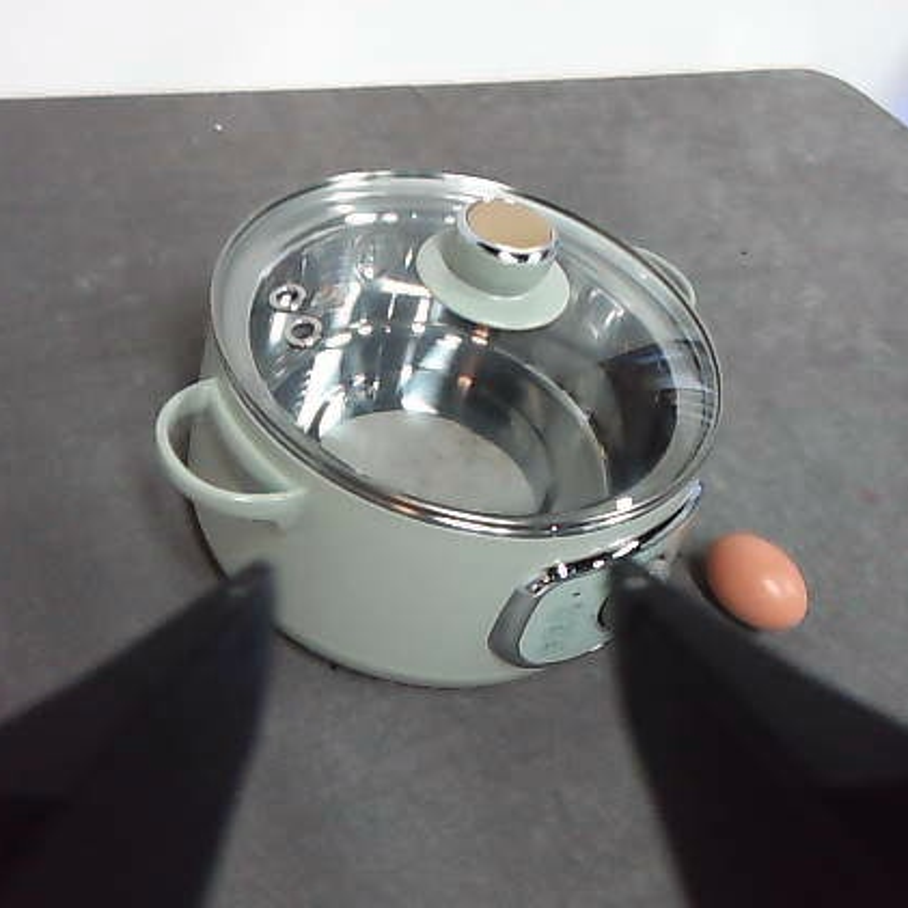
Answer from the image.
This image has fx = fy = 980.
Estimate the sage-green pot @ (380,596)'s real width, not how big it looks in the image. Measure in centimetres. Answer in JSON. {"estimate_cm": 22.0}
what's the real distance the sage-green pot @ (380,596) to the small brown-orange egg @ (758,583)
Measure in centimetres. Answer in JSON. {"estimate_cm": 22.5}
